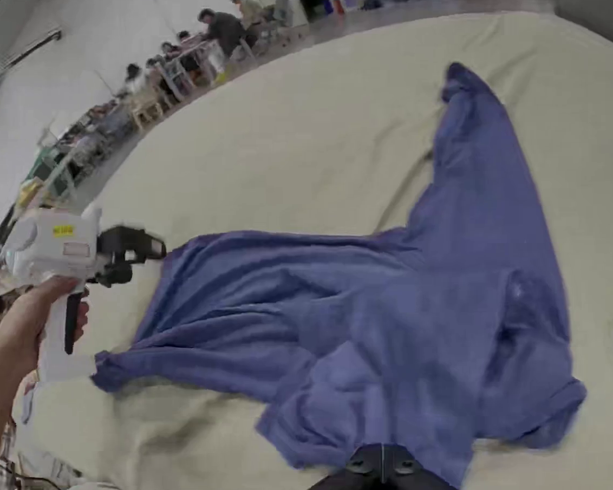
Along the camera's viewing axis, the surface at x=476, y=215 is 0.273 m out.
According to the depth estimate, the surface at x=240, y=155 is 0.627 m from the camera.
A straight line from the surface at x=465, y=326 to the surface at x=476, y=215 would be 0.128 m long.
